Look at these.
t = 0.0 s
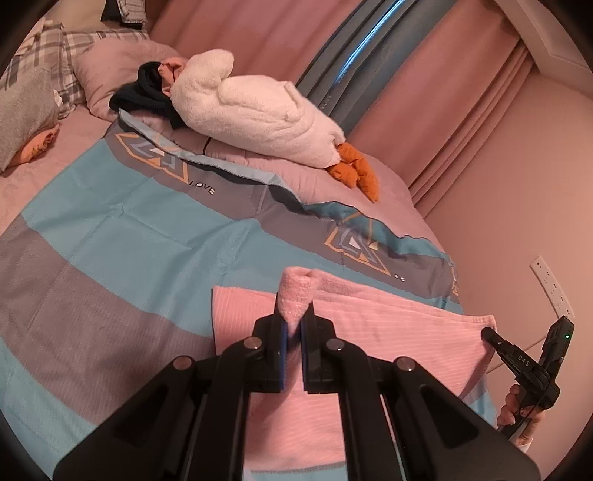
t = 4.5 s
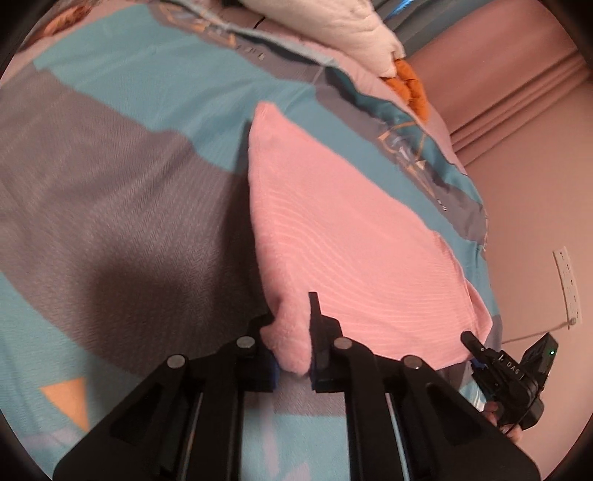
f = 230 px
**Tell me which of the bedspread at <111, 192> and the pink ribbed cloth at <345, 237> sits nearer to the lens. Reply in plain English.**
The closer one is the bedspread.

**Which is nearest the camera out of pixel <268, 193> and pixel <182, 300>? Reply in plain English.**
Pixel <182, 300> is closer to the camera.

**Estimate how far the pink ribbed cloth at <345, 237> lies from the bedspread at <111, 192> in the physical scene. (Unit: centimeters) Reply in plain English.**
Somewhere around 19.0 cm.

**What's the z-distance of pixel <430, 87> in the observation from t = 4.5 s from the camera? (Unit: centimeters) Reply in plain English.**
Estimated at 92.1 cm.

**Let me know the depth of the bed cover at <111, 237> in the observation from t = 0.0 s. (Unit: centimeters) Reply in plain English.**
About 25.8 cm from the camera.

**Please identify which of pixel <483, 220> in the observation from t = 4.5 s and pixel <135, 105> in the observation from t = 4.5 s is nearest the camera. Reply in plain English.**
Pixel <135, 105> in the observation from t = 4.5 s is closer to the camera.

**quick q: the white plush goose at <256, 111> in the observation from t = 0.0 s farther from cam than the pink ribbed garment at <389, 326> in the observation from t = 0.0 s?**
Yep

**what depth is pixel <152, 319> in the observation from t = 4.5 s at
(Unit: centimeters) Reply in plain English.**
I'd estimate 10.5 cm.

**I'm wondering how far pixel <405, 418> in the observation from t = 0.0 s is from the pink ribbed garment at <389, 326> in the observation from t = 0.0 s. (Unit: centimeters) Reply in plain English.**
approx 16.6 cm

